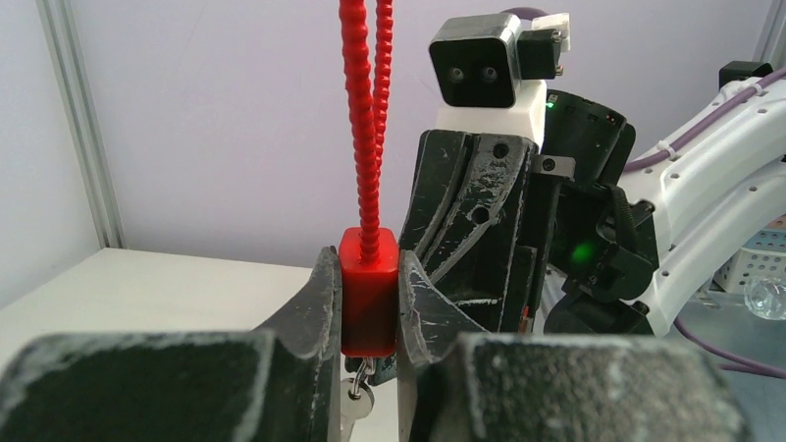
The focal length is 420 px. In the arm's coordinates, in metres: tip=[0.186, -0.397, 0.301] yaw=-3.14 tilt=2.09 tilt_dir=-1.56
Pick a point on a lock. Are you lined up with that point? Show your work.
Lock: at (368, 280)
Spot straight below the gripper: below the picture
Offset right in the picture ≈ -0.001 m
Offset up in the picture ≈ -0.028 m, after correcting for the viewing angle (in raw pixels, the point is above the landing spot)
Picture right, in the arm's axes = (cos(yaw), sin(yaw)) = (cos(-3.14), sin(-3.14)) = (-1.000, -0.002)
Picture up, in the arm's axes = (-sin(yaw), cos(yaw)) = (0.002, -1.000)
Move = offset right × picture right + offset up × picture up = -0.001 × (-1.000, -0.002) + (-0.028) × (0.002, -1.000) = (0.001, 0.028) m
Goal = tip + move = (0.186, -0.397) + (0.001, 0.028) = (0.187, -0.369) m
Distance to move = √(0.001² + 0.028²) = 0.028 m
Lined up (within 0.02 m)? 0.028 ≥ 0.02, so no
